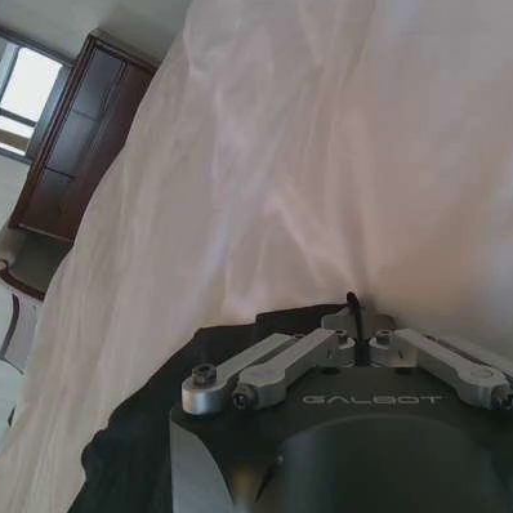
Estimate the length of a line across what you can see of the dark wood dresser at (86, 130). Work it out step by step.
Real size: about 116.2 cm
Endpoints: (42, 233), (124, 47)
Size in pixels = sqrt((124 - 42)^2 + (233 - 47)^2) = 203 px
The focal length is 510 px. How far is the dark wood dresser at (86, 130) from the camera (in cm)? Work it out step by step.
Distance = focal length * real size / size in pixels = 510 * 116.2 / 203 = 291.9 cm
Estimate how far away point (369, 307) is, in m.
0.197
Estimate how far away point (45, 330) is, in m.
1.218
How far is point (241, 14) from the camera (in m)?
0.568
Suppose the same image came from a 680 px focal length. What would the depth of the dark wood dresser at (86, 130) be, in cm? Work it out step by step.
Distance = focal length * real size / size in pixels = 680 * 116.2 / 203 = 389.2 cm
